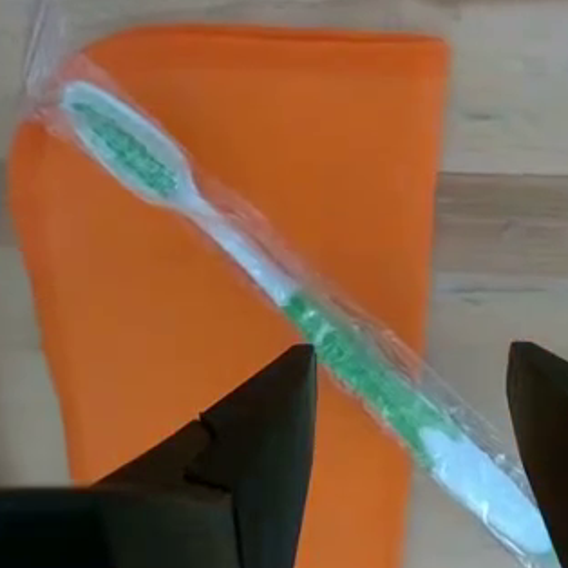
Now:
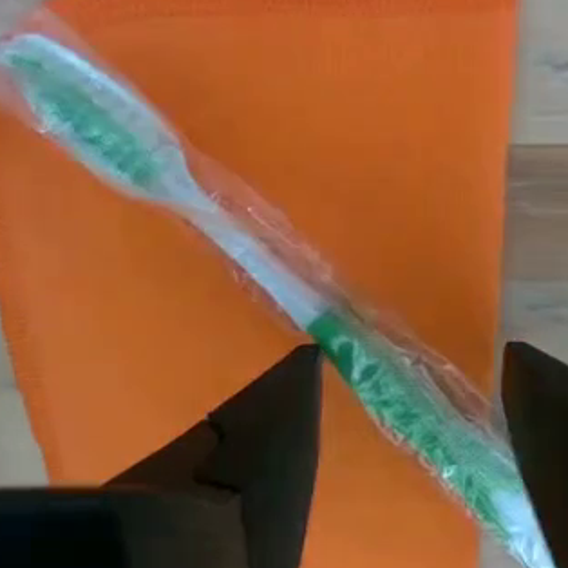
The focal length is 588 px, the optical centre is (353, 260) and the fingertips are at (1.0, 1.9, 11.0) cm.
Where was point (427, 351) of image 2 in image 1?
[372, 320]
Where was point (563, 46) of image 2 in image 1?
[474, 103]
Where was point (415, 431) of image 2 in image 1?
[361, 382]
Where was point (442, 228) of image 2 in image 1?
[386, 232]
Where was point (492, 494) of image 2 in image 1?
[420, 429]
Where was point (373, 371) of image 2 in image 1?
[332, 338]
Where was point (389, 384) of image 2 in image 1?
[343, 347]
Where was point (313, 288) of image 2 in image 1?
[288, 274]
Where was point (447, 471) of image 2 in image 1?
[386, 412]
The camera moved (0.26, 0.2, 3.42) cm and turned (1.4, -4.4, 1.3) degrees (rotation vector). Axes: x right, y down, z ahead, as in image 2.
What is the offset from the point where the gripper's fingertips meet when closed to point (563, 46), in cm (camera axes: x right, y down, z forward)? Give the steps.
In image 1: (474, 103)
Lens distortion: small
Corrected for the turn = (474, 103) rotated by (-1.4, 4.4, -1.3) degrees = (517, 112)
Parallax in y = 112 - 46 = 66 px
Pixels from centre = 112 - 260 = -148 px
Depth = (focal length * move down - pixels from centre * move ahead) / parallax = (588 * 0.2 - (-148) * 3.42) / 66 = (117.6 - (-506.16)) / 66 = 623.76 / 66 = 9.5 cm
Right of the camera = (x - centre x) * depth / focal length = (563 - 353) * 9.5 / 588 = 3.4 cm
Down from the camera = (y - centre y) * depth / focal length = (46 - 260) * 9.5 / 588 = -3.5 cm
From the fingertips = (right, down, depth) - fingertips = (3.4, -3.5, 9.5) - (1.0, 1.9, 11.0) = (2.4, -5.4, -1.5) cm
Between the fingers? no
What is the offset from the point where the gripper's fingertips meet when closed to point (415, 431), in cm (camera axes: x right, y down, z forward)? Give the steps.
In image 1: (361, 382)
Lens distortion: small
Corrected for the turn = (361, 382) rotated by (-1.4, 4.4, -1.3) degrees = (409, 397)
Parallax in y = 397 - 431 = -34 px
Pixels from centre = 397 - 260 = 137 px
Depth = (focal length * move down - pixels from centre * move ahead) / parallax = (588 * 0.2 - 137 * 3.42) / (-34) = (117.6 - 468.54) / (-34) = -350.94 / (-34) = 10.3 cm
Right of the camera = (x - centre x) * depth / focal length = (415 - 353) * 10.3 / 588 = 1.1 cm
Down from the camera = (y - centre y) * depth / focal length = (431 - 260) * 10.3 / 588 = 3.0 cm
From the fingertips = (right, down, depth) - fingertips = (1.1, 3.0, 10.3) - (1.0, 1.9, 11.0) = (0.1, 1.1, -0.7) cm
Between the fingers? yes
